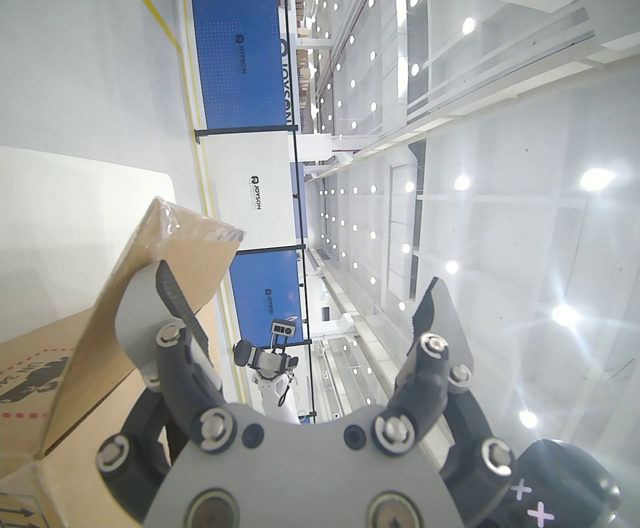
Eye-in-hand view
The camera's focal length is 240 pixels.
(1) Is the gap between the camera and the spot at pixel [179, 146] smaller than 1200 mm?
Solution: No
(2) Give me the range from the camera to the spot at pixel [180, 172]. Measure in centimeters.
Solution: 221.6 cm
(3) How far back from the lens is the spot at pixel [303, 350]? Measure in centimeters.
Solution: 373.7 cm
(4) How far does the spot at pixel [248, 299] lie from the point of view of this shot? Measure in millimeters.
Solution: 3331 mm
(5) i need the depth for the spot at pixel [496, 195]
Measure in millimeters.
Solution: 3683 mm
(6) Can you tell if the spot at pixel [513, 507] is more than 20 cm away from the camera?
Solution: Yes
